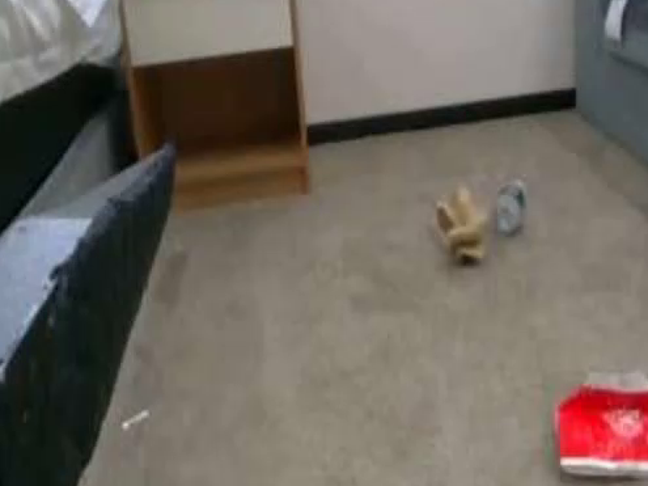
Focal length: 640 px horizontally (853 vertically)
Estimate the true distance between the spot at (431,70) and the spot at (255,174).
Answer: Roughly 0.61 metres.
Which one is farther, camera-wise: the spot at (212,411) or the spot at (571,206)?
Answer: The spot at (571,206).
Tell me how far it is between the spot at (212,411) and the spot at (571,206).
Answer: Roughly 0.84 metres.
Between the spot at (4,12) and the spot at (199,384), how far is it?
Answer: Roughly 0.49 metres.
Report the depth value at the spot at (638,146).
Answer: Roughly 1.50 metres.
Estimate how far from the lens the spot at (4,12) is.
Answer: Roughly 0.92 metres.
closer one? the spot at (431,70) / the spot at (255,174)
Answer: The spot at (255,174).
